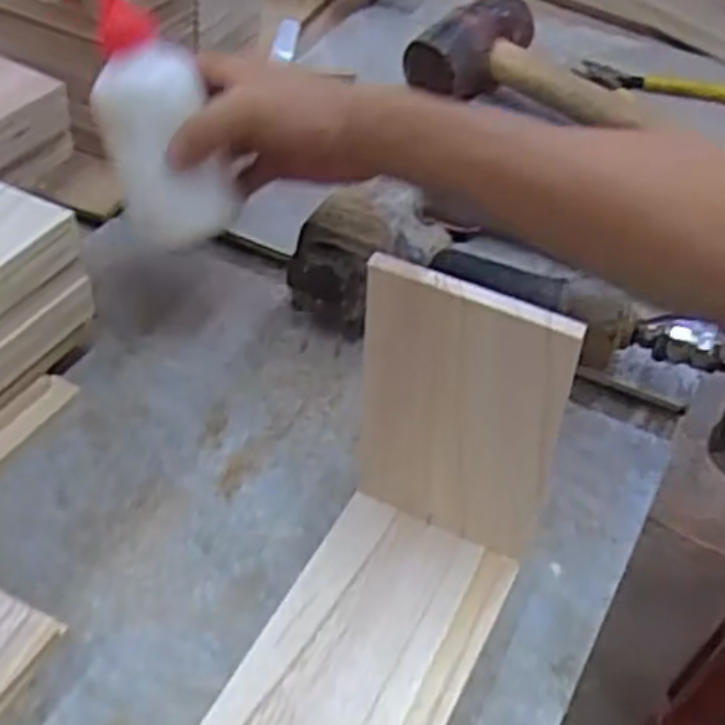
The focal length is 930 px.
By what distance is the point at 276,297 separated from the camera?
0.59 meters

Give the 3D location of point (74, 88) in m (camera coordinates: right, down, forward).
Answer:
(-0.200, -0.190, 0.630)

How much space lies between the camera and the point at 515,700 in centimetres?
41.3

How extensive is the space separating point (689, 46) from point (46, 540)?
0.67 meters

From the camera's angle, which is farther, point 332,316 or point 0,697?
point 332,316

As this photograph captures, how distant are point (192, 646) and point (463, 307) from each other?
0.20m

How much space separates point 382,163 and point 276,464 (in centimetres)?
16.9

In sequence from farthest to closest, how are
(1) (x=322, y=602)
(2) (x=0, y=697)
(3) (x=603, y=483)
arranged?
(3) (x=603, y=483)
(1) (x=322, y=602)
(2) (x=0, y=697)

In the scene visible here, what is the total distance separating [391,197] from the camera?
55.4cm

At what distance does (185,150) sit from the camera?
0.47 meters

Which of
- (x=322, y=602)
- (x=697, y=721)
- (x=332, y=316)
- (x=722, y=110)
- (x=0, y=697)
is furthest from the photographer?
(x=697, y=721)

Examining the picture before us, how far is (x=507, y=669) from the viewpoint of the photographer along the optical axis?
421mm

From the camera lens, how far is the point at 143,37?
19.00 inches

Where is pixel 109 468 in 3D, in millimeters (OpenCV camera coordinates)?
(-135, 57, 493)

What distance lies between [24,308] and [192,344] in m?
0.12

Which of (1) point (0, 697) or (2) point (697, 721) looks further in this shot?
(2) point (697, 721)

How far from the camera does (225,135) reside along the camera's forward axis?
1.526 feet

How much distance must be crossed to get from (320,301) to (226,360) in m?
0.07

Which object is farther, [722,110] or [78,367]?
[722,110]

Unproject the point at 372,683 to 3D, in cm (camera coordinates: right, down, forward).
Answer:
(0.4, 13.8, 40.6)

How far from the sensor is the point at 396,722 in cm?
39.3

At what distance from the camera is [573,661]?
1.406 feet

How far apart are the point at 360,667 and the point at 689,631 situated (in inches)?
35.12
